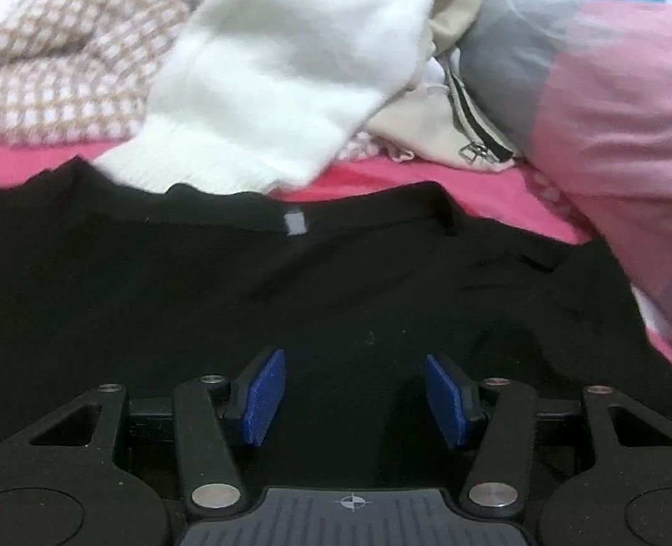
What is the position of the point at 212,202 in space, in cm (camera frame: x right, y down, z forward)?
(-5.5, -3.1, 20.2)

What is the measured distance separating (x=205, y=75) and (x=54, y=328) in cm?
16.0

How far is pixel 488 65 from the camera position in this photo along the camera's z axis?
343mm

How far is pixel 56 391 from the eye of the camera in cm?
12.6

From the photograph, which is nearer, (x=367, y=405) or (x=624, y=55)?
(x=367, y=405)

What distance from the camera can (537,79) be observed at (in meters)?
0.303

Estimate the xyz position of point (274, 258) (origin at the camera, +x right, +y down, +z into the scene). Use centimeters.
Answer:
(-2.6, -0.6, 19.7)

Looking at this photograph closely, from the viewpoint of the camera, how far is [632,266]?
28.0 centimetres

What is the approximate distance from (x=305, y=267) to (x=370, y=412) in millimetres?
70

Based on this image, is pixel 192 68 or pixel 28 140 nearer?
pixel 28 140

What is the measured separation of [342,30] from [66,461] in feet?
0.857

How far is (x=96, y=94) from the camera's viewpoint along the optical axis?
0.718 ft

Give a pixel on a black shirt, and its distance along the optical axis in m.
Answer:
(116, 290), 0.159 m

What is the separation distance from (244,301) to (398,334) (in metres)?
0.064

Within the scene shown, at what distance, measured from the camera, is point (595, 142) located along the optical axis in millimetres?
273

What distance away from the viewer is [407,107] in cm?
29.6

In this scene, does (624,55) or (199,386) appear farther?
(624,55)

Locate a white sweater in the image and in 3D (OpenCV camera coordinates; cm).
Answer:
(279,52), at (-3.4, -12.6, 24.8)

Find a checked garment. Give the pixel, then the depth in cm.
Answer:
[60, 77], 21.3 cm

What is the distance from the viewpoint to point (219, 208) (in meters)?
0.202
